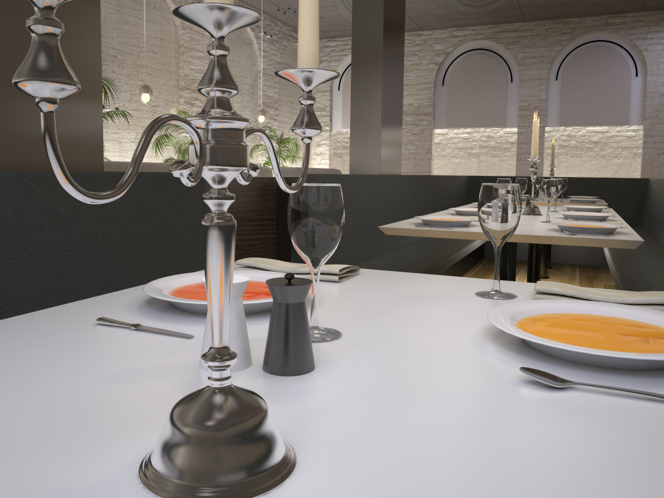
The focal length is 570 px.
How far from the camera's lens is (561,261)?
6678 millimetres

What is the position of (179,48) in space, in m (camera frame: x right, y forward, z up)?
(-2.16, 8.14, 2.49)

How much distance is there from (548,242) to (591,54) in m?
9.36

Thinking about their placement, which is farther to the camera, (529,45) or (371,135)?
(529,45)

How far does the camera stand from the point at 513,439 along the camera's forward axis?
0.54m

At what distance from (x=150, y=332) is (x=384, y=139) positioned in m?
4.80

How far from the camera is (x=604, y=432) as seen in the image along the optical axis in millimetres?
554

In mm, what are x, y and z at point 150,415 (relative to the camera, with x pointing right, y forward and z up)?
(-182, 578, -192)

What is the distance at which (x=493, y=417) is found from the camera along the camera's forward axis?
584 mm

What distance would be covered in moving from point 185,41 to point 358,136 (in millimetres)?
4046

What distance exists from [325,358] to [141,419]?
265mm

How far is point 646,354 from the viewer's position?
0.70m

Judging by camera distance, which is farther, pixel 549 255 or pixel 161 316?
pixel 549 255

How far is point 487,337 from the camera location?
87cm

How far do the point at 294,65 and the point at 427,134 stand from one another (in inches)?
118

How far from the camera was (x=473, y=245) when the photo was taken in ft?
15.9

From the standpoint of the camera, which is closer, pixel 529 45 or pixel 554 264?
pixel 554 264

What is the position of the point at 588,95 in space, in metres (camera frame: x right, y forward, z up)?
(4.67, 10.45, 2.35)

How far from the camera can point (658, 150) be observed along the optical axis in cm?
1001

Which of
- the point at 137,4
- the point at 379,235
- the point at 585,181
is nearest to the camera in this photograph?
the point at 379,235

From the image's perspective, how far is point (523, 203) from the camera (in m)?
5.50

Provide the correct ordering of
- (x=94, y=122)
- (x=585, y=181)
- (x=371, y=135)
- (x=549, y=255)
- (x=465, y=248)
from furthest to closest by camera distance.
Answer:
(x=585, y=181) > (x=549, y=255) > (x=371, y=135) > (x=465, y=248) > (x=94, y=122)

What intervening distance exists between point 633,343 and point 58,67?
0.78m
